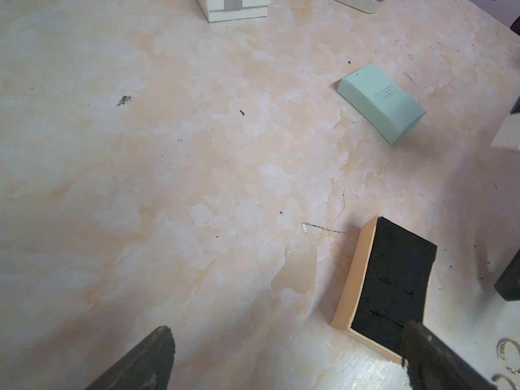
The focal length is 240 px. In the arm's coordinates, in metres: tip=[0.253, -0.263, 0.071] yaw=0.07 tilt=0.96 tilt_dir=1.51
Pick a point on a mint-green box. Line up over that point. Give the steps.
Mint-green box: pixel (367, 88)
Where the gripper would land: (267, 339)
Error right in the picture ≈ 0.093 m
Error up in the picture ≈ 0.211 m
Picture right, in the arm's axes = (cos(yaw), sin(yaw)) = (cos(0.07), sin(0.07)) = (0.998, 0.070)
Picture up, in the arm's axes = (-sin(yaw), cos(yaw)) = (-0.070, 0.998)
Move = error right · picture right + error up · picture up = 0.093 · (0.998, 0.070) + 0.211 · (-0.070, 0.998) = (0.078, 0.217) m
Target = tip + move = (0.253, -0.263) + (0.078, 0.217) = (0.331, -0.046) m
Distance to move = √(0.078² + 0.217²) = 0.231 m
Lined up to begin with (within 0.02 m)? 0.231 ≥ 0.02, so no
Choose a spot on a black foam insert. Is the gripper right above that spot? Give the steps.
Black foam insert: pixel (391, 303)
Where the gripper would land: (267, 339)
Error right in the picture ≈ 0.075 m
Error up in the picture ≈ 0.018 m
Picture right, in the arm's axes = (cos(yaw), sin(yaw)) = (cos(0.07), sin(0.07)) = (0.998, 0.070)
Picture up, in the arm's axes = (-sin(yaw), cos(yaw)) = (-0.070, 0.998)
Move = error right · picture right + error up · picture up = 0.075 · (0.998, 0.070) + 0.018 · (-0.070, 0.998) = (0.074, 0.023) m
Target = tip + move = (0.253, -0.263) + (0.074, 0.023) = (0.327, -0.240) m
Distance to move = √(0.074² + 0.023²) = 0.077 m
Lined up (within 0.02 m)? 0.077 ≥ 0.02, so no
